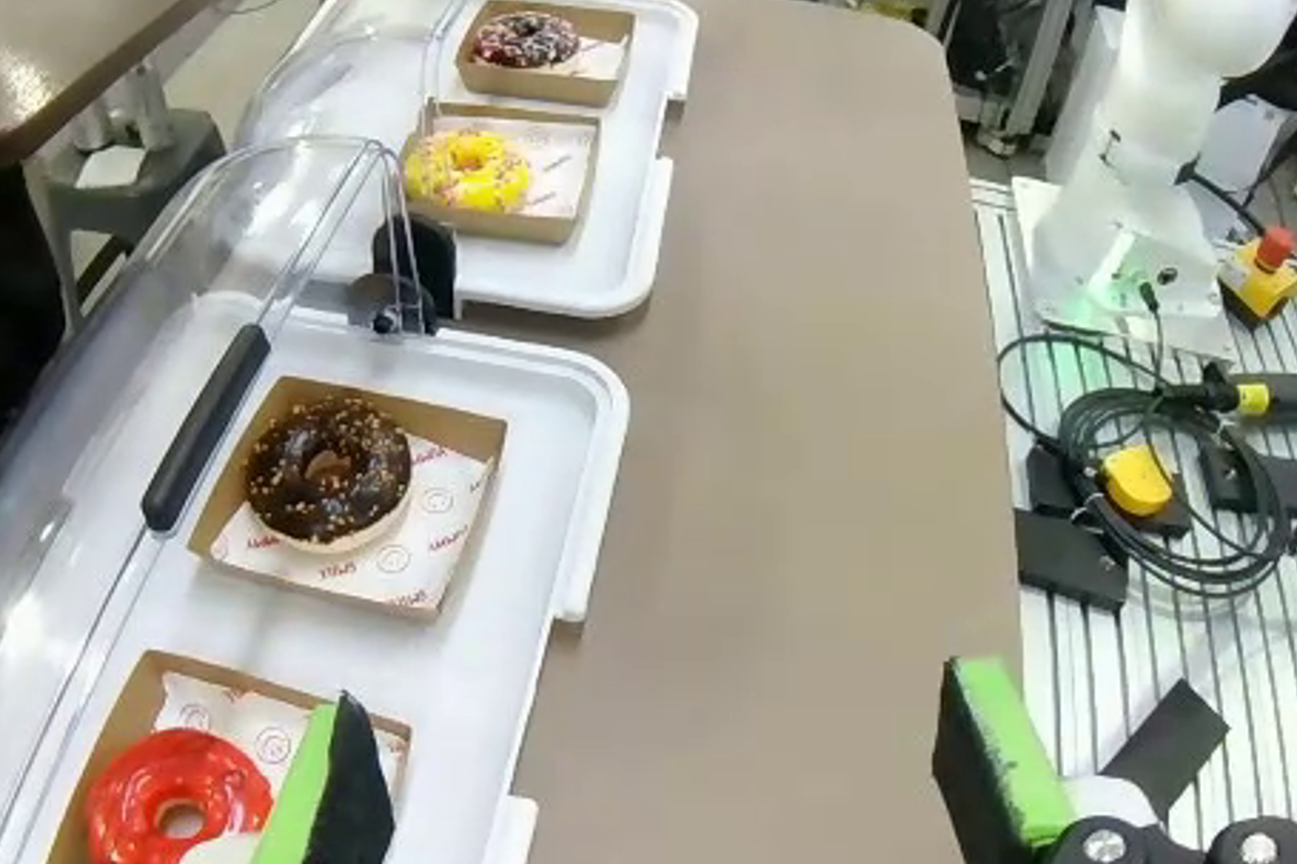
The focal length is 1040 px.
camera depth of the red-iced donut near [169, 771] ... 42.9 centimeters
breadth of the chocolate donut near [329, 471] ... 8.8 centimeters
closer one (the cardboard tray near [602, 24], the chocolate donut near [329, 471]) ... the chocolate donut
